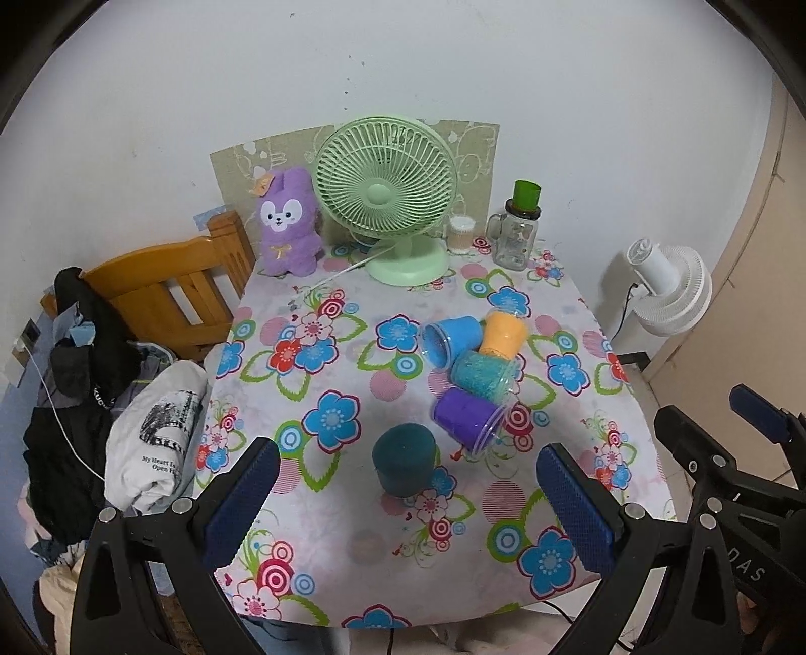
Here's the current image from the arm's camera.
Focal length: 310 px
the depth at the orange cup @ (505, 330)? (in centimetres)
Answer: 43.6 cm
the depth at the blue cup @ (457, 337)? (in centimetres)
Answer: 43.0 cm
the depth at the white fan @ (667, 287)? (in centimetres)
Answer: 60.4 cm
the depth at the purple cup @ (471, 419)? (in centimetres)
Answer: 35.1 cm
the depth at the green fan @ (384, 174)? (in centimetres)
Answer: 37.3 cm
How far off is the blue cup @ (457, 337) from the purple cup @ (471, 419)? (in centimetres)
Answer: 12.7 cm
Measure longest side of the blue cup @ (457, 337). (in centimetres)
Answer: 10.0 cm
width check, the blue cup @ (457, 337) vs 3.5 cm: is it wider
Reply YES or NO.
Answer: YES
